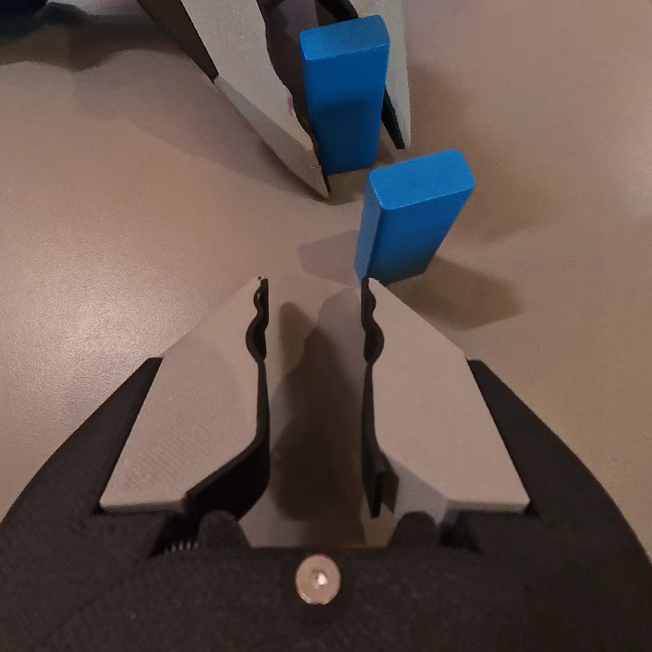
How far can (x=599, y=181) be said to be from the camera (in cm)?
18.4

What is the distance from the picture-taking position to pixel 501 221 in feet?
0.581

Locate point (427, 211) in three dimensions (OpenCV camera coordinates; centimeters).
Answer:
(3.1, -3.5, 11.6)

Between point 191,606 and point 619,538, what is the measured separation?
63 millimetres

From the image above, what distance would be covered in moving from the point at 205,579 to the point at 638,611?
0.187ft

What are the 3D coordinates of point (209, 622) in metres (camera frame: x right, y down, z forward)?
(-0.014, 0.036, 0.046)

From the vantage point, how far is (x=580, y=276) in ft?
0.555

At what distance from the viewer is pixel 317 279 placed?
0.168 meters

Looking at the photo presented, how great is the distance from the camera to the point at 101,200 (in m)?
0.180

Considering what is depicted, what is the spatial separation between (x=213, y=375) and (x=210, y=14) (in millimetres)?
130

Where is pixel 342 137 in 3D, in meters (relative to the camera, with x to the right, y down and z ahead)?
(0.007, -0.082, 0.164)

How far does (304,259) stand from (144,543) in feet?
0.431

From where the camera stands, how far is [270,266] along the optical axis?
0.170 meters

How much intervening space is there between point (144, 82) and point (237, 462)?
0.222m

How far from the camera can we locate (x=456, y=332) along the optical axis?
161 mm

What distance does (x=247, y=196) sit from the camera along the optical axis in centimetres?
18.1

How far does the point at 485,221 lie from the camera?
0.177 m
